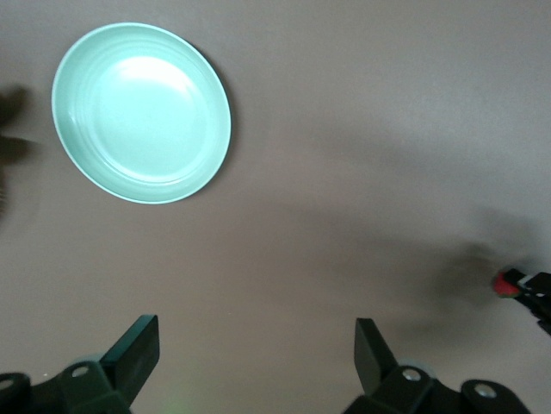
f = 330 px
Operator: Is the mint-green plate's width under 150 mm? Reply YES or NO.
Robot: NO
